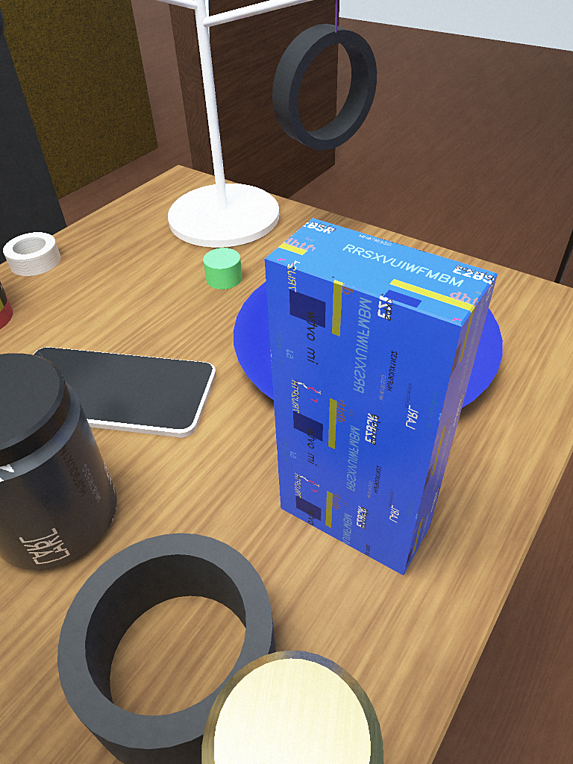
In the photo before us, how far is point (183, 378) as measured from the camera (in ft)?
1.498

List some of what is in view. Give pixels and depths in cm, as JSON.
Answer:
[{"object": "box", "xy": [368, 381], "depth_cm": 25.7}, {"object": "phone", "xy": [136, 389], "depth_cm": 45.0}]

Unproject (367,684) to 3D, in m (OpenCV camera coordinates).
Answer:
(0.042, 0.156, 0.304)

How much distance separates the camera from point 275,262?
244 mm

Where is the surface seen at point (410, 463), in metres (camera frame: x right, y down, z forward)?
(0.058, 0.038, 0.276)

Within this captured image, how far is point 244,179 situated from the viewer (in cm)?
218.8

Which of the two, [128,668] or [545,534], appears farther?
[545,534]

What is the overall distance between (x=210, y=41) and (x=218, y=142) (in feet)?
4.786

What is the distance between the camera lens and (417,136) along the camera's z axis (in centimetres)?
289.5

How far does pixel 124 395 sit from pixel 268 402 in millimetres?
109

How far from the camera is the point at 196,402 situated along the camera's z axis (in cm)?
43.8

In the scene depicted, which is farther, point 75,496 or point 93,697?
point 75,496

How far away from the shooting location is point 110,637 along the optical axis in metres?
0.310

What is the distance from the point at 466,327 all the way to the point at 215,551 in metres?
0.174

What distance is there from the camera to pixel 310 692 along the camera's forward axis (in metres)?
0.178

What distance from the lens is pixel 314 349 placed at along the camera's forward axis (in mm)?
264

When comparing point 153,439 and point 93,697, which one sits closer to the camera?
point 93,697

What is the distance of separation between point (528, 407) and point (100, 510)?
0.309 m
